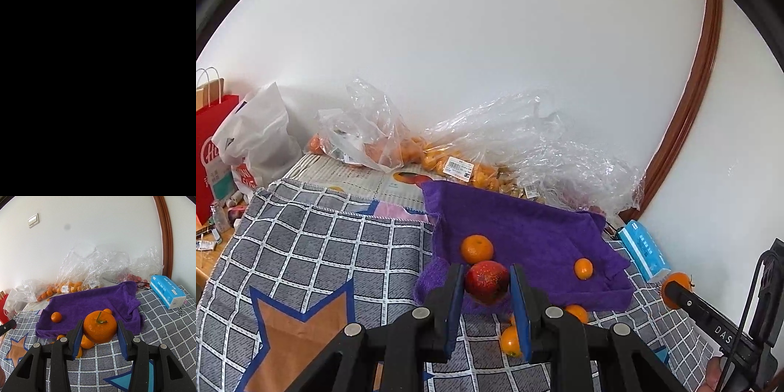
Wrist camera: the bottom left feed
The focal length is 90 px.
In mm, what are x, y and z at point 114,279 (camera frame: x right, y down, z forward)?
(76, -67, 424)

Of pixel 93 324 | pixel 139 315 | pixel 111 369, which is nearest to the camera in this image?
pixel 93 324

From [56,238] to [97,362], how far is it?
0.596m

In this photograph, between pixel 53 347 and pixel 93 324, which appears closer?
pixel 53 347

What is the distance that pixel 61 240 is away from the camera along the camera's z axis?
43.9cm

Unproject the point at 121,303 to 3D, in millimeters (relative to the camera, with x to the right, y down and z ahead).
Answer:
(86, 35, 335)

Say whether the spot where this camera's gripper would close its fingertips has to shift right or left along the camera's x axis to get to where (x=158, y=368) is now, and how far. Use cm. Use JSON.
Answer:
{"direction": "right", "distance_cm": 4.2}

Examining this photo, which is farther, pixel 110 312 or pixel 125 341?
pixel 110 312

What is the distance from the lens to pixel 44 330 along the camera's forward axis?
242 mm

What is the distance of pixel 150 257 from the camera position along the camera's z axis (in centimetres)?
39.9

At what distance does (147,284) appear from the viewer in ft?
1.320

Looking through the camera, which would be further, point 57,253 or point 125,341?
point 57,253

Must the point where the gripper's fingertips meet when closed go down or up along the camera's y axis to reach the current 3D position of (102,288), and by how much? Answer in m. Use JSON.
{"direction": "up", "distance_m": 0.067}

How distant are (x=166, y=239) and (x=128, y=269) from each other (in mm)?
348

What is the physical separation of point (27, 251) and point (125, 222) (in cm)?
63.7

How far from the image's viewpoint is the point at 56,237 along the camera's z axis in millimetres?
426

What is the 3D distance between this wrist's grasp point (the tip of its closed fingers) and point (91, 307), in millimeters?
224

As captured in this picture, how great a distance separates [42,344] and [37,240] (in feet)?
1.863

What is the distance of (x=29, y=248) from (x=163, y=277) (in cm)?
77.1

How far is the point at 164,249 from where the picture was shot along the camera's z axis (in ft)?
1.416

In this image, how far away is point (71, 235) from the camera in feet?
1.399

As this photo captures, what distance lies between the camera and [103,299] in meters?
0.377

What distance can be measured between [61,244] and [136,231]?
433mm

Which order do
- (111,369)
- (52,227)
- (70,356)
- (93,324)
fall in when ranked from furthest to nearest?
(52,227)
(111,369)
(93,324)
(70,356)

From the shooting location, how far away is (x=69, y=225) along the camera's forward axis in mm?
395

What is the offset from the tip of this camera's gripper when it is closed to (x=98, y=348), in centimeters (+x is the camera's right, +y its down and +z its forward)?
(-0.3, 9.7, 8.2)

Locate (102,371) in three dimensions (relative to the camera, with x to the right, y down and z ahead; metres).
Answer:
(0.008, 0.171, 0.154)
